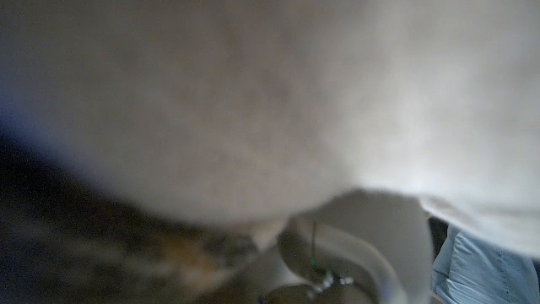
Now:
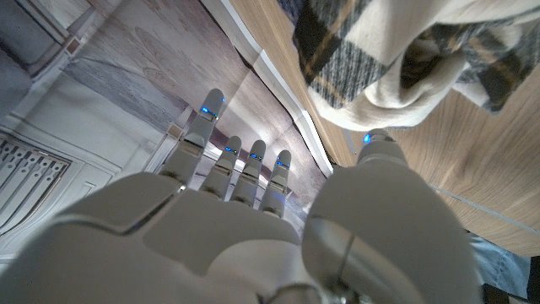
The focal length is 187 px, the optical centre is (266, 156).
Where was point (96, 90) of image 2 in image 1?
out of view
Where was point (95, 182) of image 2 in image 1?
out of view
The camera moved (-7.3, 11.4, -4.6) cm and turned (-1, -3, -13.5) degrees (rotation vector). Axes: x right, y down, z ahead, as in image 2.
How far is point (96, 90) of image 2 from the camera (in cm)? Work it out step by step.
Match in image 1: out of view, so can't triangulate
Depth ≈ 30.2 cm
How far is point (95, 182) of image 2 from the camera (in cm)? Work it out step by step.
Match in image 1: out of view, so can't triangulate
Depth ≈ 32.7 cm
